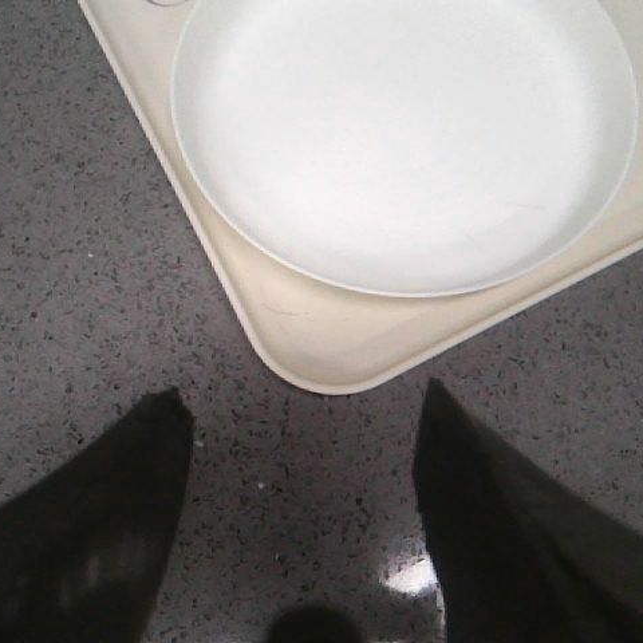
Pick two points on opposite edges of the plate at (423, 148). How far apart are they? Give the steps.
Actual span ≈ 17.6 cm
Edge pixels: (181, 148), (632, 148)
Span in pixels = 632 − 181 = 451 px
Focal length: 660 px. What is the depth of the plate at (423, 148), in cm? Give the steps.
Depth = focal length × actual span ÷ span in pixels = 660 × 17.6 ÷ 451 = 25.8 cm
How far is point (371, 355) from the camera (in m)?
0.243
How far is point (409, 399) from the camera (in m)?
0.238
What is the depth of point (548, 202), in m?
0.264
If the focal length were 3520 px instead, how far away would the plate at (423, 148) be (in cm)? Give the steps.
Depth = focal length × actual span ÷ span in pixels = 3520 × 17.6 ÷ 451 = 137.4 cm
